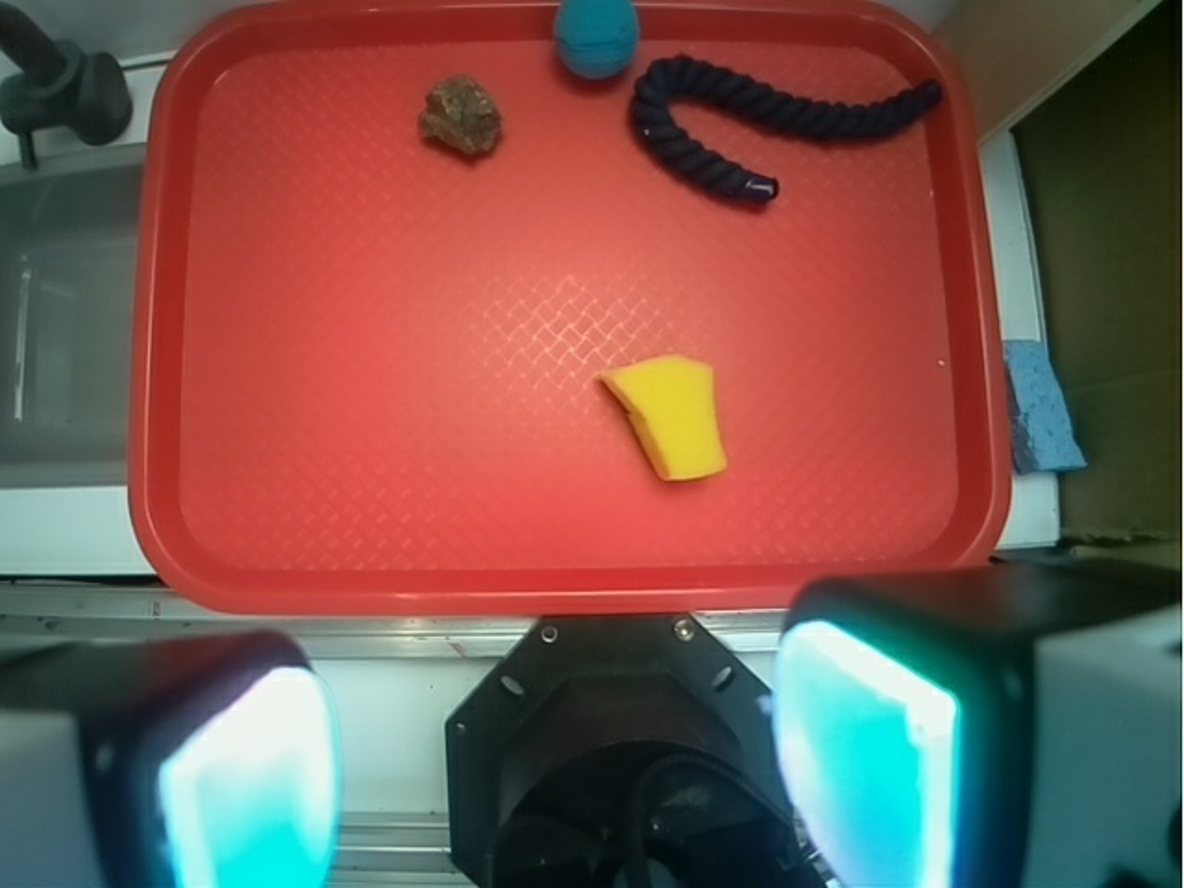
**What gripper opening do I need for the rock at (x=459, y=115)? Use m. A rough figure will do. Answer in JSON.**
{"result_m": 0.04}

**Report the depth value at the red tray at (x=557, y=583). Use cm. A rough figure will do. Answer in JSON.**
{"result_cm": 27}

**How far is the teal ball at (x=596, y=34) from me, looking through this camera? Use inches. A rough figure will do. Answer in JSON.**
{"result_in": 11}

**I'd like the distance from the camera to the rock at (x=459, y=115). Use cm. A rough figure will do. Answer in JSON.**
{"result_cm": 27}

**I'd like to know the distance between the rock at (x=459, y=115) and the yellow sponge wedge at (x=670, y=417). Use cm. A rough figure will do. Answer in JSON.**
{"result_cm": 17}

